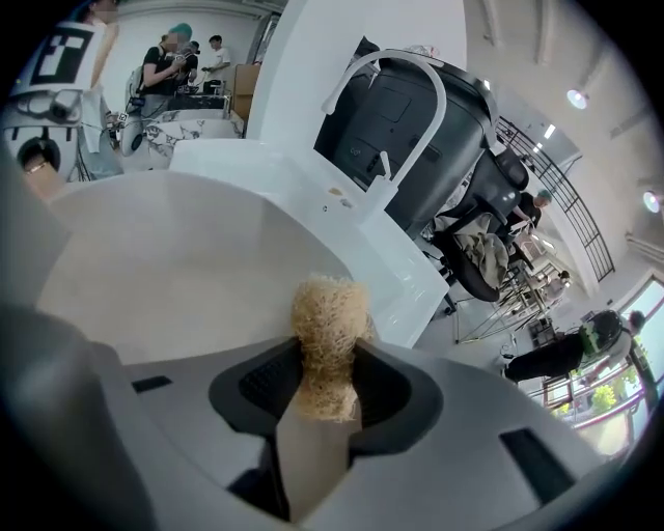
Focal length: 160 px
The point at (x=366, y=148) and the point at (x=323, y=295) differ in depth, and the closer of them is the point at (x=323, y=295).
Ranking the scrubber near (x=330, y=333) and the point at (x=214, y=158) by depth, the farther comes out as the point at (x=214, y=158).
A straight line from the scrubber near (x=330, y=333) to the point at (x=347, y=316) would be 14 millimetres long.
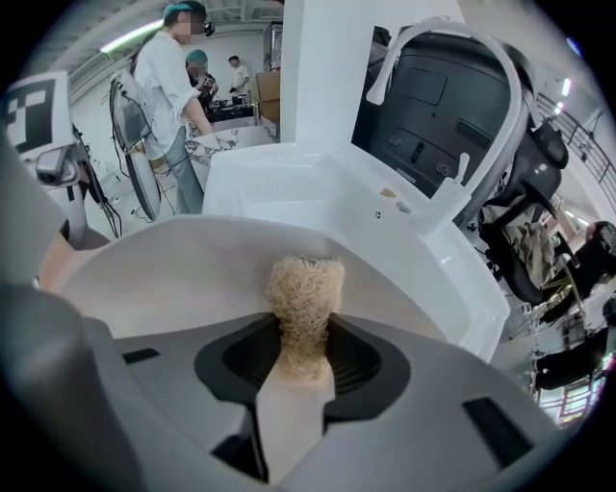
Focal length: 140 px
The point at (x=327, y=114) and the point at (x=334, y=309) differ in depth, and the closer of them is the point at (x=334, y=309).
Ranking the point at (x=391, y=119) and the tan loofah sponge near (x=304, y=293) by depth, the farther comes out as the point at (x=391, y=119).
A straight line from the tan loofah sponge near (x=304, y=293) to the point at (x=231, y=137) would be 811 millimetres long.
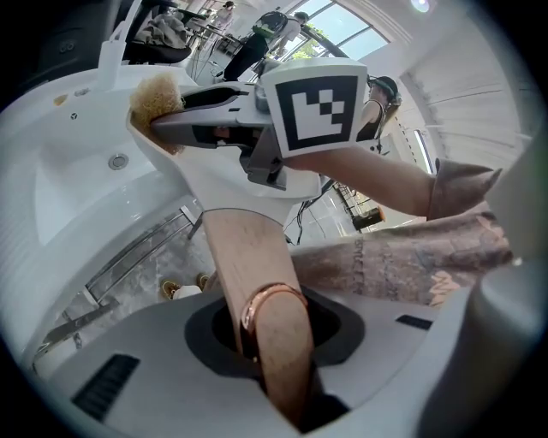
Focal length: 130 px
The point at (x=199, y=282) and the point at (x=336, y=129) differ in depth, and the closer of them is the point at (x=336, y=129).
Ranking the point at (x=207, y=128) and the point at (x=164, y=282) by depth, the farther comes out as the point at (x=164, y=282).
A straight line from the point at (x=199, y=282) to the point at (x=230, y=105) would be 995 millimetres long.
